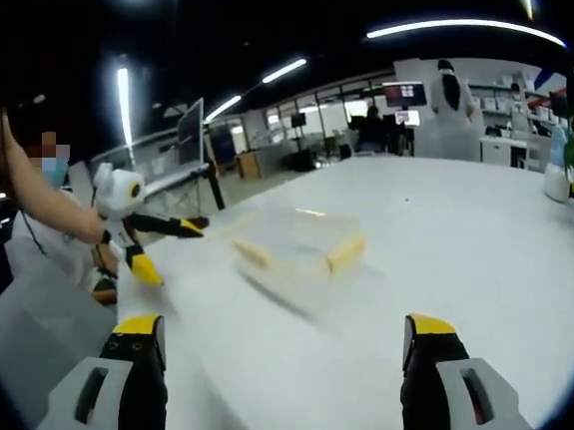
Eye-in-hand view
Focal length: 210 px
**Point to any container, then give the depth in meters.**
x=298, y=239, 0.38 metres

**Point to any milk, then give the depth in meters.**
Not found.

